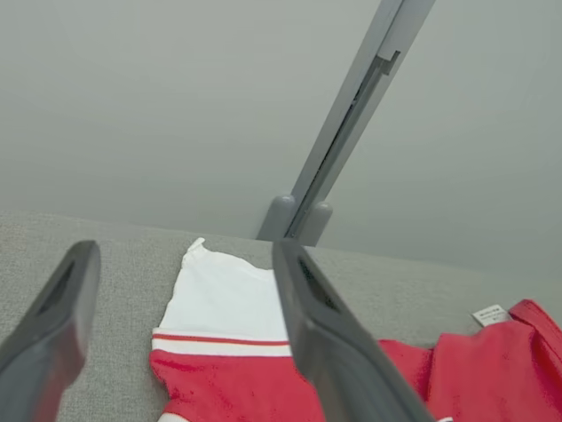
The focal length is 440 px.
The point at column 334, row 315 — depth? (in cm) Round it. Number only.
8
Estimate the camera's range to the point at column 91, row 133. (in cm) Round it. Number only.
57
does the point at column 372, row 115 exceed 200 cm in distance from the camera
nope
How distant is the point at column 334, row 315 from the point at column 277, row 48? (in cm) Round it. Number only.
55
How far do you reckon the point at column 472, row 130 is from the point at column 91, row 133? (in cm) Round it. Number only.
58
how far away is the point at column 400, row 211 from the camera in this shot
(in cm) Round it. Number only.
81
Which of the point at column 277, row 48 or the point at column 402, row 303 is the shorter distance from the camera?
point at column 402, row 303
